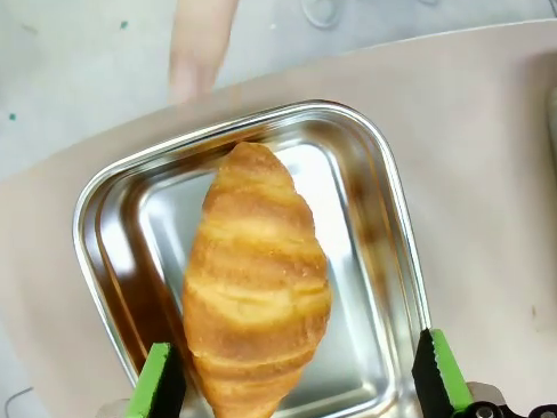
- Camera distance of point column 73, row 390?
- 21.6cm
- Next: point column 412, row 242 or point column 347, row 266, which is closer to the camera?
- point column 412, row 242
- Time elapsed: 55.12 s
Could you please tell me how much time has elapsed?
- 55.12 seconds
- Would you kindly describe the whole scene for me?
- A golden-brown, croissant-shaped bread sits in a shiny square metal tray on a beige surface. Two gripper fingers with green parts reach in from the bottom of the view. A pale, whitish surface is visible towards the top.
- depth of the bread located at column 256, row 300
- 16.2cm
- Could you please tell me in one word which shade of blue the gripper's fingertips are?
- Green
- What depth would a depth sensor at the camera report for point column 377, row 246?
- 19.8cm
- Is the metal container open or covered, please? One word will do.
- Open
